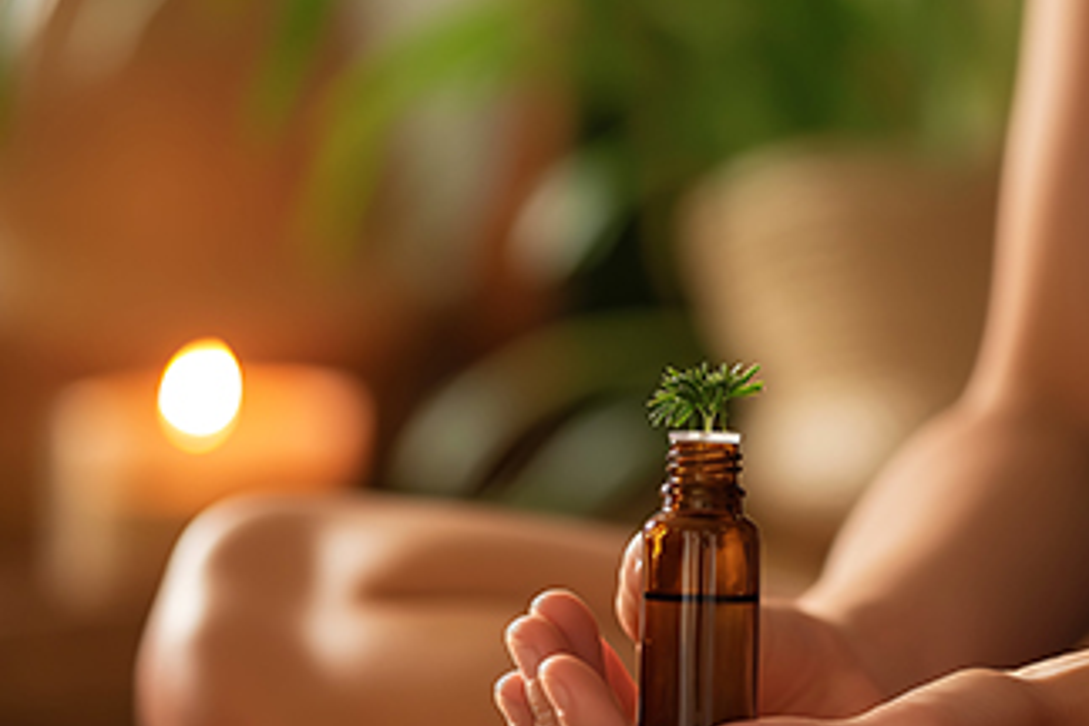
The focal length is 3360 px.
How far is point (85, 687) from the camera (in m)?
2.058
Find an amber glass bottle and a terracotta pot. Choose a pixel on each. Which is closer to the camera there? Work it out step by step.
Amber glass bottle: pixel (697, 596), depth ≈ 90.7 cm
Terracotta pot: pixel (838, 310), depth ≈ 167.1 cm
Depths: 90.7 < 167.1
Answer: amber glass bottle
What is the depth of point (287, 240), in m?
2.403
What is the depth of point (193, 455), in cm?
204.1
